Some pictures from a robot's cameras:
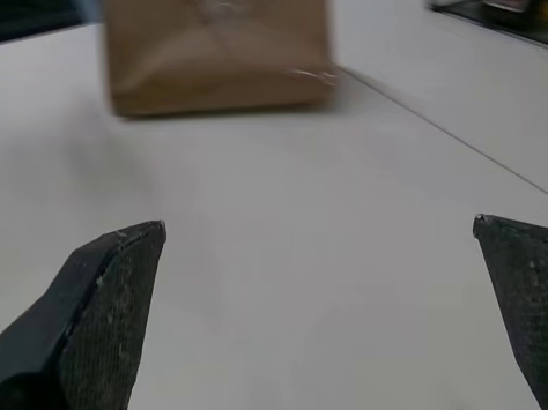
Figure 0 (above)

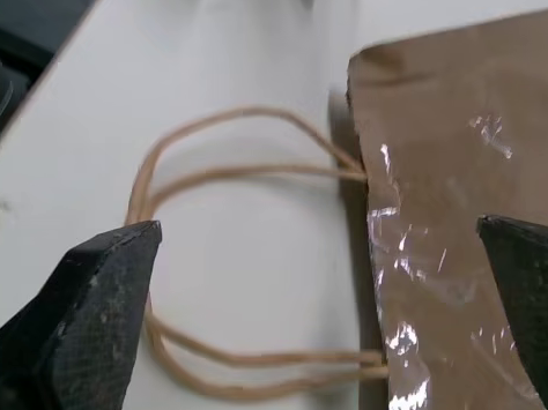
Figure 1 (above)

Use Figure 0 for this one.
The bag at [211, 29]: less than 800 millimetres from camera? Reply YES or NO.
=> YES.
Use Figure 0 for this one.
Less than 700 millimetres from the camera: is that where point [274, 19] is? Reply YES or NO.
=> YES.
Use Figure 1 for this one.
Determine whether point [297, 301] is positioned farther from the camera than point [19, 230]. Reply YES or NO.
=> YES.
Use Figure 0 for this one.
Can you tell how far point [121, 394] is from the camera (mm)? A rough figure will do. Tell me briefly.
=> Close to 76 millimetres.
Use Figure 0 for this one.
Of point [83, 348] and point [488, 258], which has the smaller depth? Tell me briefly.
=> Looks like point [83, 348].
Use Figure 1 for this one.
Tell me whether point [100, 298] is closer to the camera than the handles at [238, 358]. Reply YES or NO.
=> YES.
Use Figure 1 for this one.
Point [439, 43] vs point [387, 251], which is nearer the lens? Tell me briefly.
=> Going with point [387, 251].
